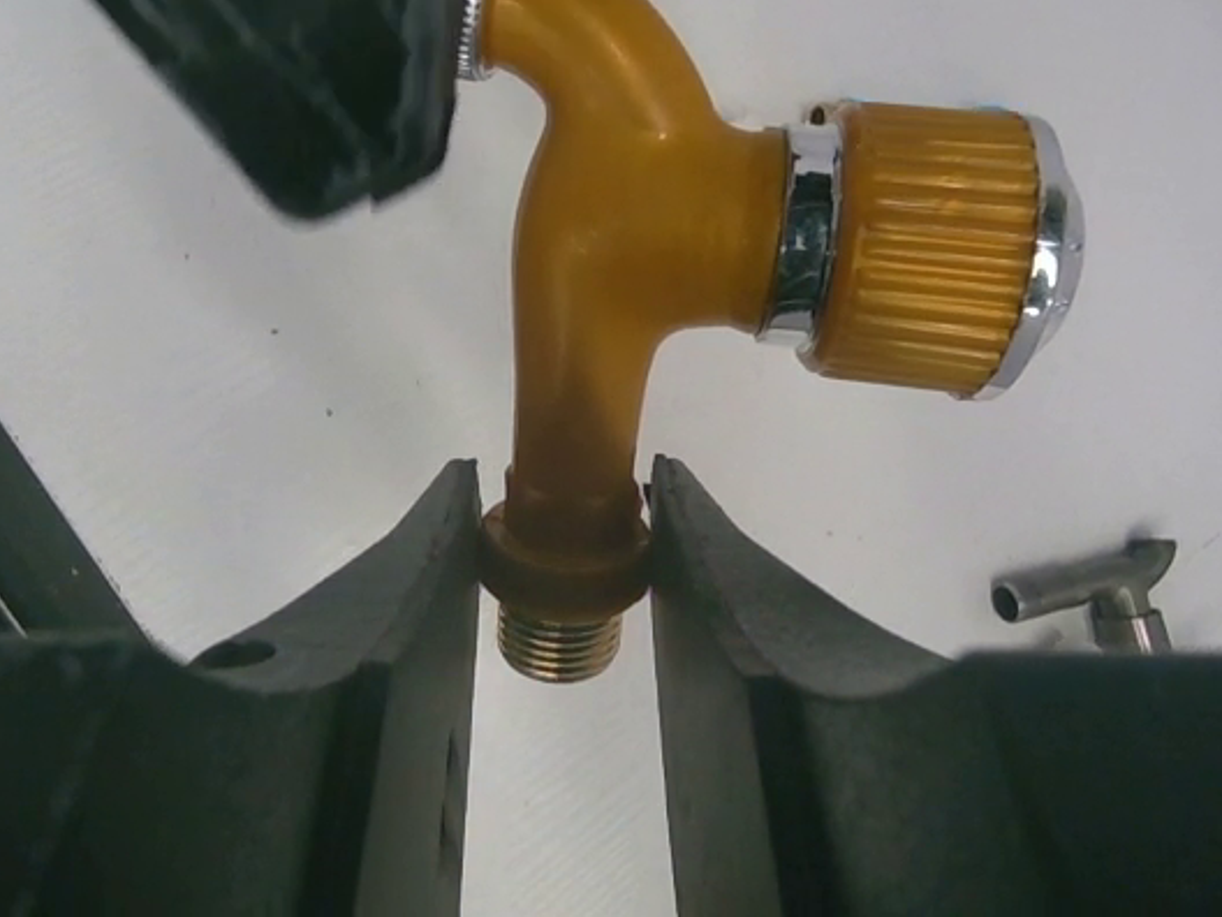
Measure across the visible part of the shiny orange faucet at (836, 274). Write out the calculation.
Real size ≈ 7.1 cm
Edge pixels: (512, 288), (1079, 264)
Size in the image = √((1079 − 512)² + (288 − 264)²) = 568 px
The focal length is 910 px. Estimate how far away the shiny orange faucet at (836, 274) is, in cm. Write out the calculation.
Distance from the camera = focal length × real size ÷ size in the image = 910 × 7.1 ÷ 568 = 11.4 cm
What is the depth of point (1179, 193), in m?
0.49
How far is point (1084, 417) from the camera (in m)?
0.47
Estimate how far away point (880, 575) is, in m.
0.42
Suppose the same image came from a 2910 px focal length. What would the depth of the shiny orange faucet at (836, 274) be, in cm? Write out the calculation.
Distance from the camera = focal length × real size ÷ size in the image = 2910 × 7.1 ÷ 568 = 36.4 cm
